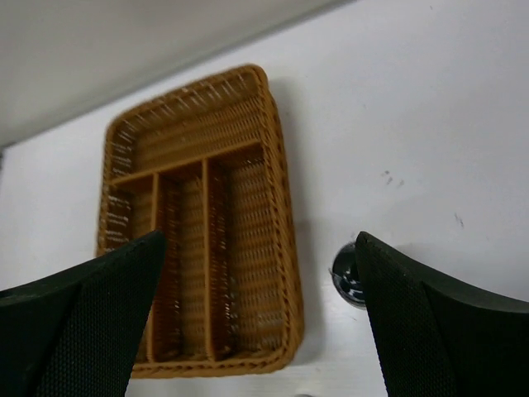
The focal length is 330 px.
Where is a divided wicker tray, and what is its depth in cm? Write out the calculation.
Pixel: (195, 169)
Edge pixels: (177, 89), (211, 375)
Size in the image = sqrt((211 - 177)^2 + (375 - 89)^2) = 288 px
True size: about 40.2 cm
Distance = focal length * true size / size in the image = 330 * 40.2 / 288 = 46.1 cm
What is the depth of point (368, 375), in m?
0.35
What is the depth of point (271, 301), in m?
0.41
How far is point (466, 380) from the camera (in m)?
0.07
